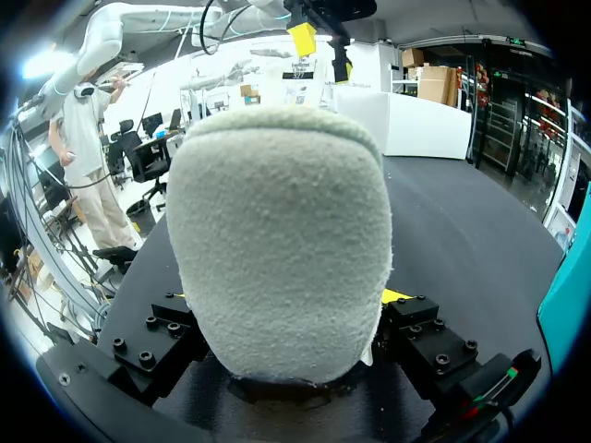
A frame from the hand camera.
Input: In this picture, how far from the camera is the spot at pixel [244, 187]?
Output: 4.2 centimetres.
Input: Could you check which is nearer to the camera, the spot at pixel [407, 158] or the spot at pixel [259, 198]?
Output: The spot at pixel [259, 198].
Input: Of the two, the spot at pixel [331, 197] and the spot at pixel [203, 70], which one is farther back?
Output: The spot at pixel [203, 70].
